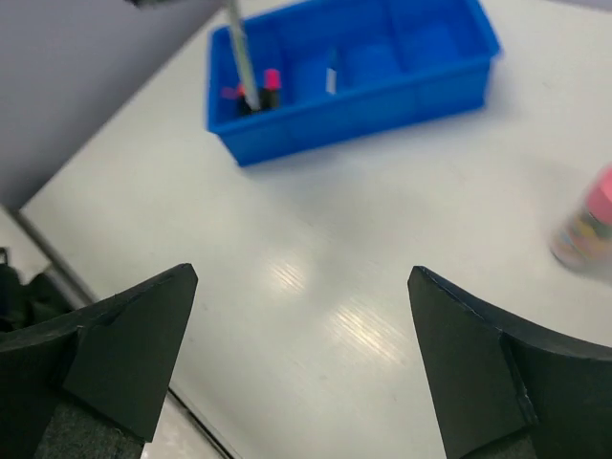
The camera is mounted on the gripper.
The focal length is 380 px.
(1) Of the point at (x=338, y=354) and the point at (x=51, y=327), which sits deeper in the scene?
Solution: the point at (x=338, y=354)
(2) Depth reading at the point at (x=352, y=134)?
Solution: approximately 48.8 cm
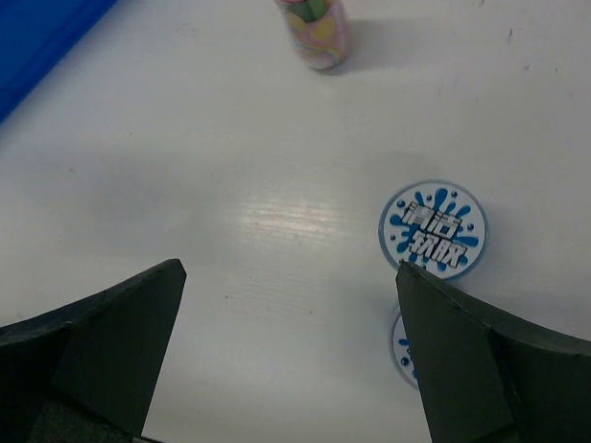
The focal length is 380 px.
(3) Depth reading at the point at (x=205, y=434)?
Solution: approximately 32.5 cm
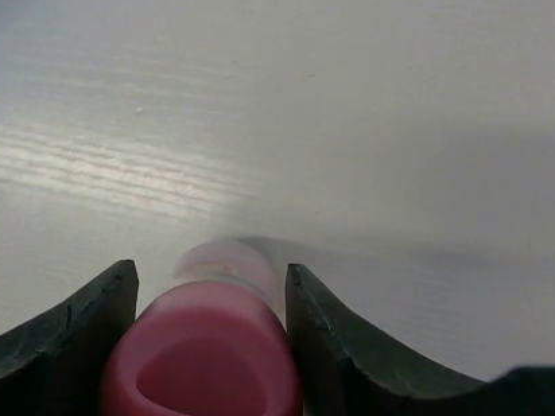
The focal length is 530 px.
(4) Depth reading at the point at (x=485, y=80)?
Solution: approximately 22.4 cm
